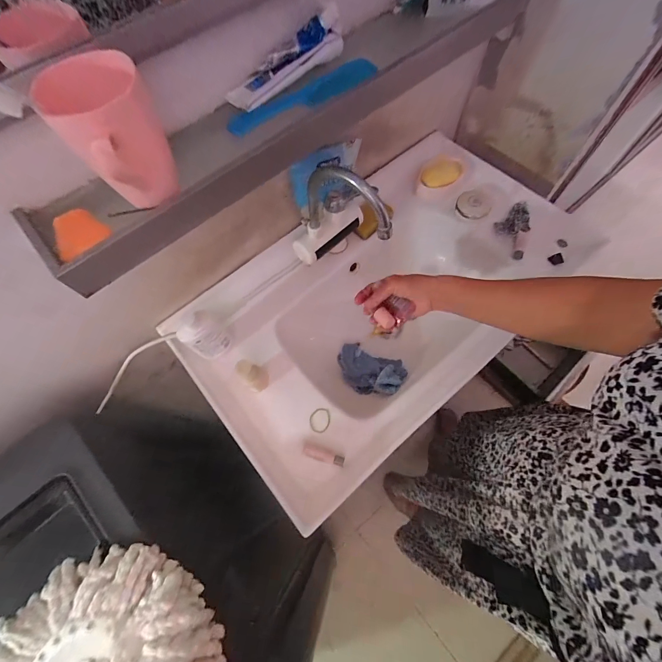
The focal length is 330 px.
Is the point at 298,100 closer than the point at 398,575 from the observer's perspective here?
Yes

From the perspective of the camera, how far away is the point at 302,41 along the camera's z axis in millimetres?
403

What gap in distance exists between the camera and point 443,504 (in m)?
0.569

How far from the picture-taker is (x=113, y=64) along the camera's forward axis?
11.43 inches

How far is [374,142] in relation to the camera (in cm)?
66.6

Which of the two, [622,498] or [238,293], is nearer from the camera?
[622,498]

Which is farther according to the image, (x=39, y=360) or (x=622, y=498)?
(x=39, y=360)

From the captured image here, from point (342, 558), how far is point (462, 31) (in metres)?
1.389

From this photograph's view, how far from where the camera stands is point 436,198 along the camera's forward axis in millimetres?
727

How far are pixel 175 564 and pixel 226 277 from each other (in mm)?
477

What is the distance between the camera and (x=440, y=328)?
0.692m

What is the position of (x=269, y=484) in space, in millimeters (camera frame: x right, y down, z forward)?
(-96, 242, 512)

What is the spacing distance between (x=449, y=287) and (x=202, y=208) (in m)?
0.348

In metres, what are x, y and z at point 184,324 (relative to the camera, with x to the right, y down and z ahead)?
(-0.236, -0.011, 0.524)

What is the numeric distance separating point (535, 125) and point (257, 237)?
622 mm

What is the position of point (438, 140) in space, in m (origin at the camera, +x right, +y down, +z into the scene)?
(0.254, -0.452, 0.773)

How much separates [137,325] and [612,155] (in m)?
1.910

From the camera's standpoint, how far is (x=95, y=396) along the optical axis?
2.071 feet

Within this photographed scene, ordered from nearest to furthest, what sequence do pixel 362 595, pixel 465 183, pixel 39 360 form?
pixel 39 360, pixel 465 183, pixel 362 595

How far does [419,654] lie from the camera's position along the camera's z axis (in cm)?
102.2

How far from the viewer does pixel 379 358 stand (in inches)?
29.02

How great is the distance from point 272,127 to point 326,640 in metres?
1.400

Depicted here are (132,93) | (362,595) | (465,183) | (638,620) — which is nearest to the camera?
(638,620)
